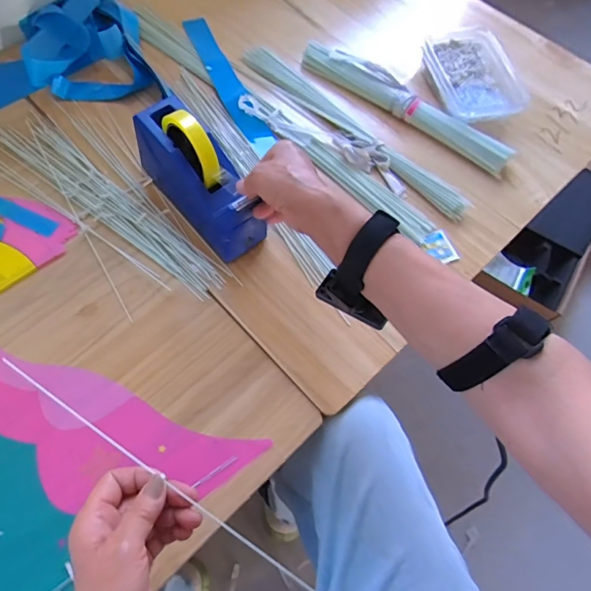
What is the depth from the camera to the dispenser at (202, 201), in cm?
53.2
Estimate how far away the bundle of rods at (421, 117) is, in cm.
66.6
